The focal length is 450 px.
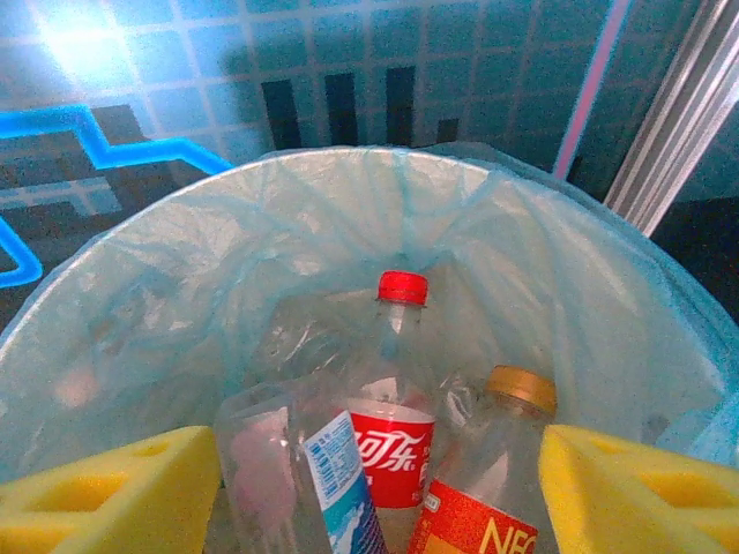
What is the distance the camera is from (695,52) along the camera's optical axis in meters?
0.32

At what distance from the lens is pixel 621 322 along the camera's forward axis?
185mm

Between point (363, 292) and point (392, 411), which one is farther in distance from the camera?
point (363, 292)

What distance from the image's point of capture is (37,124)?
29.7 centimetres

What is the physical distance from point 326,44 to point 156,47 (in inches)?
4.12

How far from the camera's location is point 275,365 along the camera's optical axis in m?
0.28

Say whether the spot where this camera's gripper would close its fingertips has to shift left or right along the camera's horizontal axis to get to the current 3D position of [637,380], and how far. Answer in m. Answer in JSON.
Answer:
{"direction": "right", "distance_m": 0.103}

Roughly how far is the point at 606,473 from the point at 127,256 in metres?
0.20

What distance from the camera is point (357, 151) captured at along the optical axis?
0.775 feet

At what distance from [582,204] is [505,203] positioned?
0.04m

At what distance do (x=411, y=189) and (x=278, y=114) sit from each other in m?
0.14

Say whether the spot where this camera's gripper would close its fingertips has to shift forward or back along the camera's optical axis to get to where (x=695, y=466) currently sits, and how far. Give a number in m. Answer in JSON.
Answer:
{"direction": "back", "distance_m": 0.022}

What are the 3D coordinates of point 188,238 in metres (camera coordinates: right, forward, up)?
(-0.087, 0.216, 0.021)

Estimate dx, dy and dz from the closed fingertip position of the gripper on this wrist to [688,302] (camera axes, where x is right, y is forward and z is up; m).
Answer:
(0.114, 0.069, 0.027)

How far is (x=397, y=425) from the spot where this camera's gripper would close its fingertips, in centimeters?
15.2

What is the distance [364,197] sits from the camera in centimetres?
24.6

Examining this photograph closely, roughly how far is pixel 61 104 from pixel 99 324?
18.5 cm

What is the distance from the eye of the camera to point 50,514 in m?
0.06

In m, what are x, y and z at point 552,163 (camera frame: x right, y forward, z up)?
(0.160, 0.397, 0.104)

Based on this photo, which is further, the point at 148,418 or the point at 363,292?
the point at 363,292

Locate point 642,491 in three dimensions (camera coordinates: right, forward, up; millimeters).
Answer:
(39, 64, -30)

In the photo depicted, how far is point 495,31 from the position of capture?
301 millimetres

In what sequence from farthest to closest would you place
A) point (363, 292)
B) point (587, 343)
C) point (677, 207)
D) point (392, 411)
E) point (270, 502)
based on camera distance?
point (677, 207), point (363, 292), point (392, 411), point (587, 343), point (270, 502)

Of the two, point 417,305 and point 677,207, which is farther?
point 677,207

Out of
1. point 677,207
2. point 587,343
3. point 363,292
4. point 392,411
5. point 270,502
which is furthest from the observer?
point 677,207

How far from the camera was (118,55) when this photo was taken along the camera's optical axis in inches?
10.83

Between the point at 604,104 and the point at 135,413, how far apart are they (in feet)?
1.27
